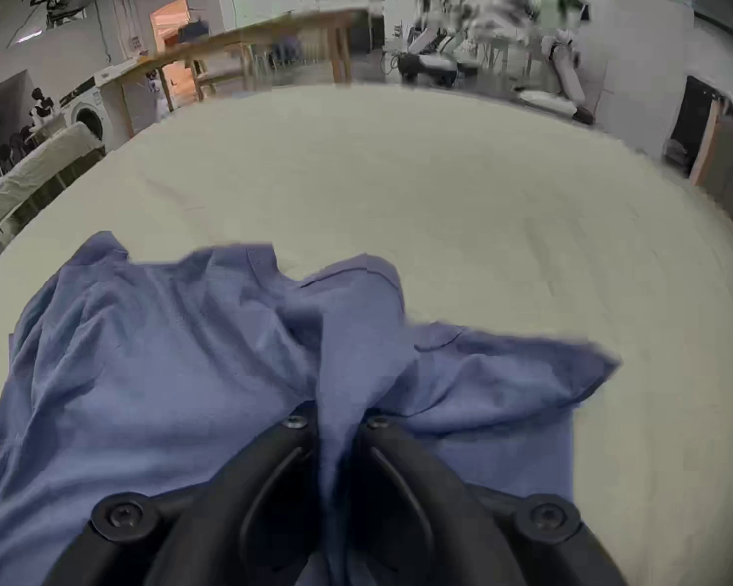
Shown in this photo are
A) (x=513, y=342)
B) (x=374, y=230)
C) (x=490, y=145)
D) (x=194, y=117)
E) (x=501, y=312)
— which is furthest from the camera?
(x=194, y=117)

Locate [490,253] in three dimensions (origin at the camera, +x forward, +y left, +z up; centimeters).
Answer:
(20.1, -9.5, 2.9)

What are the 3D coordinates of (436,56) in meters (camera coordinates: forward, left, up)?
(2.410, -0.889, 2.686)

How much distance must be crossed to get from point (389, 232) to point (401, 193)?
0.206ft

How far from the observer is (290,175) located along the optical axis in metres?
0.28

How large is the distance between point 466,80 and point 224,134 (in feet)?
10.95

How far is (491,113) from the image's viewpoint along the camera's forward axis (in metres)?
0.52

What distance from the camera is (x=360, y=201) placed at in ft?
0.79

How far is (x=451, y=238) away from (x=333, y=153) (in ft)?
0.63

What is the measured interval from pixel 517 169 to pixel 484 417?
32.0 centimetres

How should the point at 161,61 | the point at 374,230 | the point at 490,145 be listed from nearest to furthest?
the point at 374,230
the point at 490,145
the point at 161,61

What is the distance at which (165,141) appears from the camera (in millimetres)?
434

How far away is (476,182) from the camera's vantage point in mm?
274

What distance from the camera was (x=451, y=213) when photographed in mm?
232

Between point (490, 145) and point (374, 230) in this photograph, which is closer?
point (374, 230)

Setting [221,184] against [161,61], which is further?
[161,61]

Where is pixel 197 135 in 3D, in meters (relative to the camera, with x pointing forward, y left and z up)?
(0.422, 0.323, 0.309)

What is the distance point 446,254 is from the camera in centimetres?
19.9

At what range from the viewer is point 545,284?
18.3cm

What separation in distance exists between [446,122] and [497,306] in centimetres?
39.9

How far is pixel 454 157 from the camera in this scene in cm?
31.6

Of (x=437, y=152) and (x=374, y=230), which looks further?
(x=437, y=152)

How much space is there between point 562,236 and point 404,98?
0.53m
